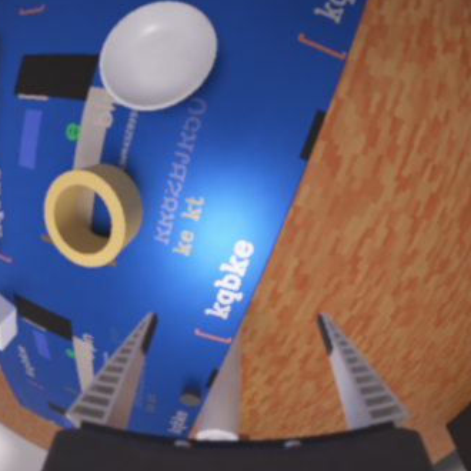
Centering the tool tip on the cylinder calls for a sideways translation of 8.1 centimetres left.
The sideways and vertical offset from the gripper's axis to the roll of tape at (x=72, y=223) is 19.4 centimetres left and 0.9 centimetres up.
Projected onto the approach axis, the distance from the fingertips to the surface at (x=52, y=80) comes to 16.9 centimetres.
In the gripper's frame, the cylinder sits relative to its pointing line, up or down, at 28.6 centimetres down.
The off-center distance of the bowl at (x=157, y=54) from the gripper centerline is 7.9 centimetres left.
